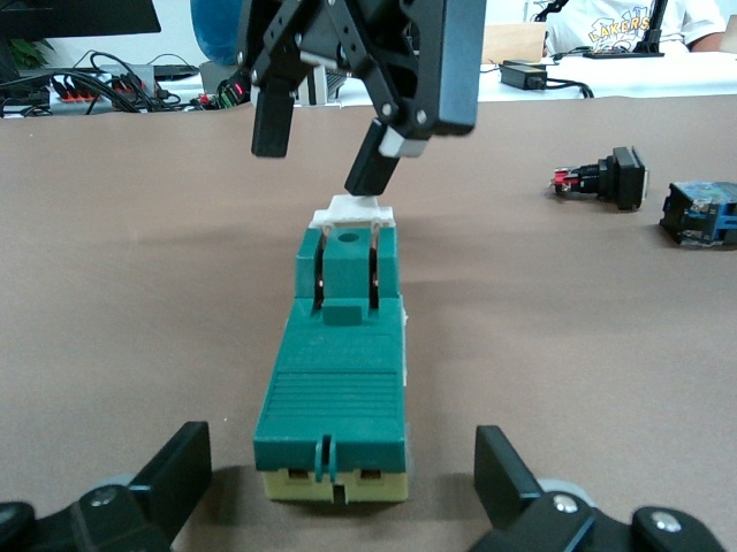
**Which way in the onboard image, up or down, gets the tool pointing at the switch at column 334, row 380?
(A) up (B) down**
A

